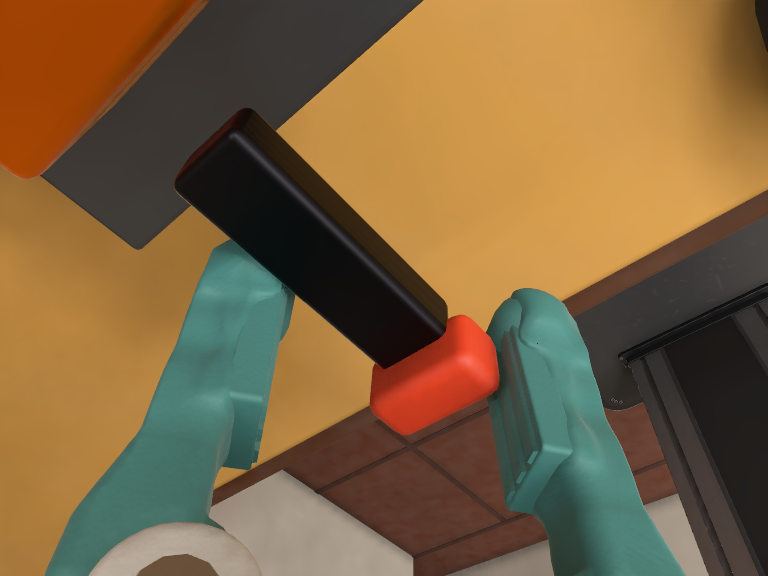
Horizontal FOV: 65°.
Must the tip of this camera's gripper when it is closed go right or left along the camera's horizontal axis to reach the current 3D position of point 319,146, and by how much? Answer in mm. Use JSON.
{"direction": "left", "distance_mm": 19}

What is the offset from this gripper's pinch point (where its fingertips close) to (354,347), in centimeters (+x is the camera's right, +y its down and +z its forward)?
(-1.2, 1.6, 8.8)

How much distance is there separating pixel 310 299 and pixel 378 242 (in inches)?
0.61

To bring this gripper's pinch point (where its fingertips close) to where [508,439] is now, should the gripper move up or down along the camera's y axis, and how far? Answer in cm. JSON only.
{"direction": "down", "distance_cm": 2.1}

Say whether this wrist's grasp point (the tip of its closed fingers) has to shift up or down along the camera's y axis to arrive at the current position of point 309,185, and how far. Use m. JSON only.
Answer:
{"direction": "up", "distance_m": 0.021}

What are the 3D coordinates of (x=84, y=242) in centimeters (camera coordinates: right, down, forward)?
(-9.3, -1.4, 18.9)

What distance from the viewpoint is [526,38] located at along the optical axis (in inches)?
5.71

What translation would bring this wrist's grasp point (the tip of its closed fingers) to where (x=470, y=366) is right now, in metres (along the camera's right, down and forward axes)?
(0.013, 0.009, -0.019)

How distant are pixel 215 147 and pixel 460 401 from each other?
59mm

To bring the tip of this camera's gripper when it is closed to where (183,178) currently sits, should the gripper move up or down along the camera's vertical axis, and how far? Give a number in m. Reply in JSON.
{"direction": "up", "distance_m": 0.021}

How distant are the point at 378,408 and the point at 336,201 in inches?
1.52

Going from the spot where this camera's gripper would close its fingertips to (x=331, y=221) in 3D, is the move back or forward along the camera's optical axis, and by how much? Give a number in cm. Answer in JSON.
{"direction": "back", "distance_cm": 2.6}

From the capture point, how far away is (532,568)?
1755 millimetres

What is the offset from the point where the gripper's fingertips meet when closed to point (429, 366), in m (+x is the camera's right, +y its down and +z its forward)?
(0.007, 0.009, -0.016)

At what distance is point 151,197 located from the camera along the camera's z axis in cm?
17.6

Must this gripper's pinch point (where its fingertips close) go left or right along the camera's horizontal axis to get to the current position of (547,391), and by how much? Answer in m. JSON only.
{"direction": "right", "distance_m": 0.026}

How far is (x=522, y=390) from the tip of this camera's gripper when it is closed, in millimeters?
33

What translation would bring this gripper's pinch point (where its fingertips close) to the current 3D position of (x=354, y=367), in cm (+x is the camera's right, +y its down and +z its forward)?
(-1.2, 2.4, 9.4)

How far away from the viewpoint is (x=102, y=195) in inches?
6.96

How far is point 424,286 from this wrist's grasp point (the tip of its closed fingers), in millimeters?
13
